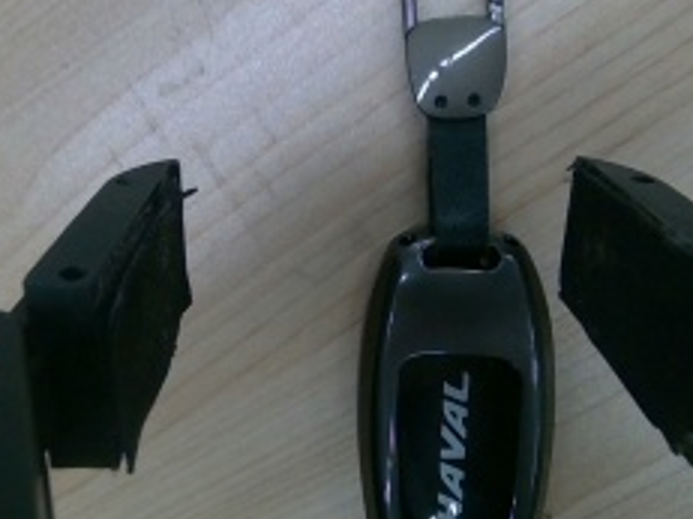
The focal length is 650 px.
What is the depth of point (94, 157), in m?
0.157
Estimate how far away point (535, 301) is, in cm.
13.2
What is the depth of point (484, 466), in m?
0.130
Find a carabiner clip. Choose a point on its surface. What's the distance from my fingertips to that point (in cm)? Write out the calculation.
Where the fingertips would meet: at (361, 211), depth ≈ 11.4 cm
Carabiner clip: at (454, 43), depth ≈ 13.6 cm
Ahead = object depth − fingertip depth = 13.6 − 11.4 = 2.2 cm
Right of the fingertips ≈ 2.1 cm
Down from the fingertips ≈ -3.4 cm
Total distance = √(ahead² + right² + down²) = √(2.2² + 2.1² + (-3.4)²) = 4.6 cm
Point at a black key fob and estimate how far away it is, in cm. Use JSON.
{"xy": [457, 355], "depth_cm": 13.1}
